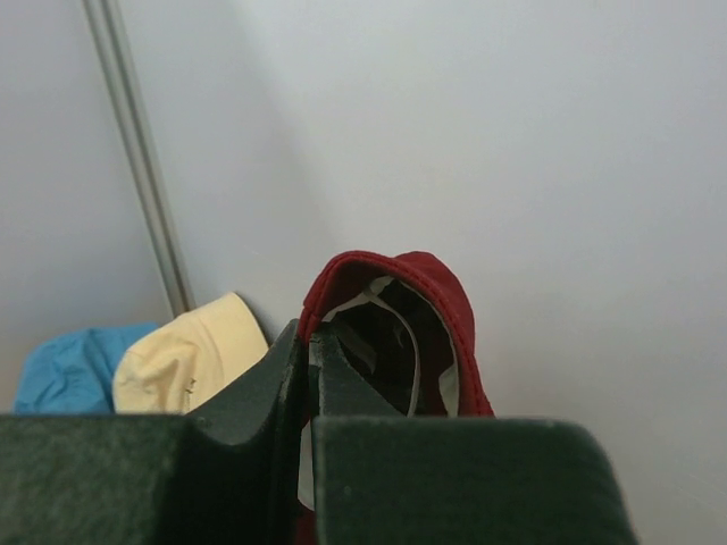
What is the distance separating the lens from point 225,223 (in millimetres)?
564

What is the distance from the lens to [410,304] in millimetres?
150

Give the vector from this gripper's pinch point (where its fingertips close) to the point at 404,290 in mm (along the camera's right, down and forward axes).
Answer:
(29, -13, 1)

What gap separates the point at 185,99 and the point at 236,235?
158mm

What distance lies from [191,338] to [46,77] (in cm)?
35.1

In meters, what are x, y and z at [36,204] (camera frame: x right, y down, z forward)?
(-0.407, -0.084, 0.578)

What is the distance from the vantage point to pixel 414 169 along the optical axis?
1.080 ft

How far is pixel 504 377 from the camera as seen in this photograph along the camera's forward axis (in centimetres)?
34.5

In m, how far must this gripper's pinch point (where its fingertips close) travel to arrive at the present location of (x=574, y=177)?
0.176

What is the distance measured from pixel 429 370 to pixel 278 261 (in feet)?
1.237

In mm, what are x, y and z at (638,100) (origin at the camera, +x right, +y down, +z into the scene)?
(121, -76, 222)

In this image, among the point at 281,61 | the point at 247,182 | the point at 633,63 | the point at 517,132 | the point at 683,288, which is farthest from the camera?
the point at 247,182

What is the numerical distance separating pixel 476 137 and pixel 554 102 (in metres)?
0.050

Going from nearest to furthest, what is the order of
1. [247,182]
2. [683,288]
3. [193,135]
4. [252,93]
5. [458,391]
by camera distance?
[458,391], [683,288], [252,93], [247,182], [193,135]

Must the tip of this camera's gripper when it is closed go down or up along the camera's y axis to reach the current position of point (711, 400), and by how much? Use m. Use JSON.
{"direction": "down", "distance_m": 0.044}

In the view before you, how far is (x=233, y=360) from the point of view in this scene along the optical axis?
559 millimetres

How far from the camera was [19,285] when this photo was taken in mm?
595

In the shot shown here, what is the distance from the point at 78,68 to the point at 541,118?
22.01 inches

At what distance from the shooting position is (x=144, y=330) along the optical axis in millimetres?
652

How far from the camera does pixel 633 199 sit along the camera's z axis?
0.240 meters

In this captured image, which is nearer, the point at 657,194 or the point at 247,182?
the point at 657,194

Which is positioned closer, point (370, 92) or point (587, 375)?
point (587, 375)

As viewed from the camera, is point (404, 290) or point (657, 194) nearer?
point (404, 290)

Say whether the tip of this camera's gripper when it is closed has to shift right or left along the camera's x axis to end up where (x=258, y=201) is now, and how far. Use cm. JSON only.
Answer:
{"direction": "left", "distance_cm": 9.1}

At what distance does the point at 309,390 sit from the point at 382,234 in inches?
11.30

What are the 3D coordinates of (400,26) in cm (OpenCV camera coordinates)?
(2.2, -14.8, 29.4)

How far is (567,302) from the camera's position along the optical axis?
28.6 cm
